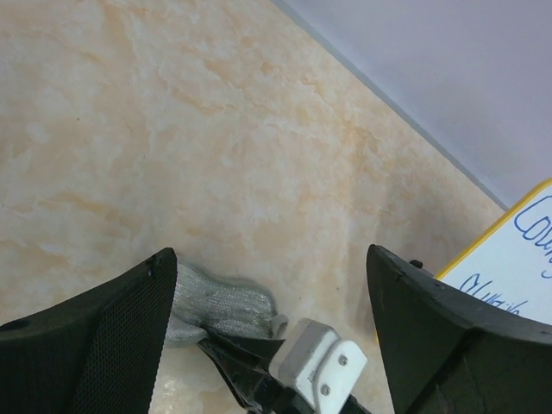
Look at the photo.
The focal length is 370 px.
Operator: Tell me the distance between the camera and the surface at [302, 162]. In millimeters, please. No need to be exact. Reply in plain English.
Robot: Roughly 467 mm.
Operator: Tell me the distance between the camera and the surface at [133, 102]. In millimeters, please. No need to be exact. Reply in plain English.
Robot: Roughly 347 mm.
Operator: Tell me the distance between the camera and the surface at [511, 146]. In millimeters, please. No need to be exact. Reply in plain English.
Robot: Roughly 664 mm.
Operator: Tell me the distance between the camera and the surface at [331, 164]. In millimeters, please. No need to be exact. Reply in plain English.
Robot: Roughly 498 mm.
